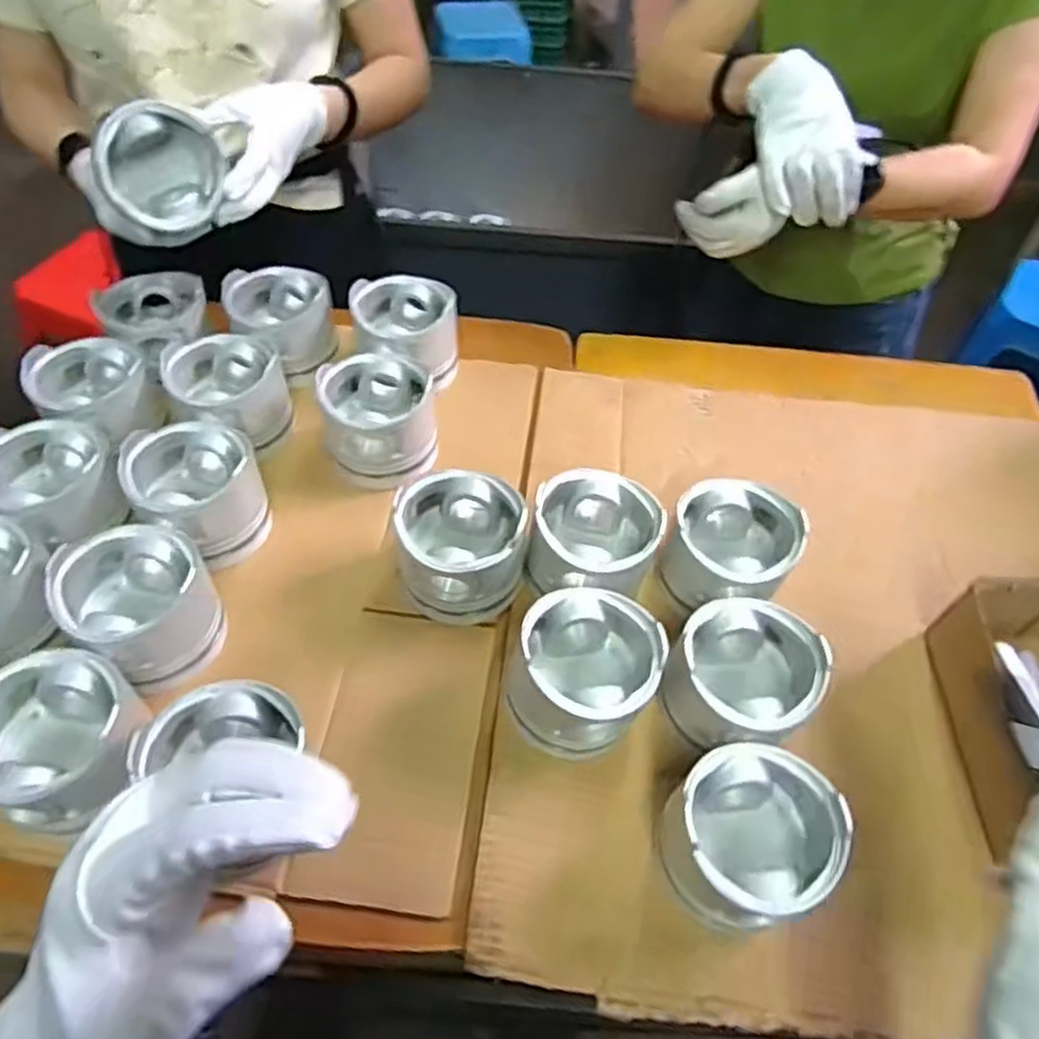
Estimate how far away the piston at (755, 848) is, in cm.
51.1
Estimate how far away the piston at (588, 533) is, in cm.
63.3
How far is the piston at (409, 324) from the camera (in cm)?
79.6
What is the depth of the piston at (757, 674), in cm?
56.9
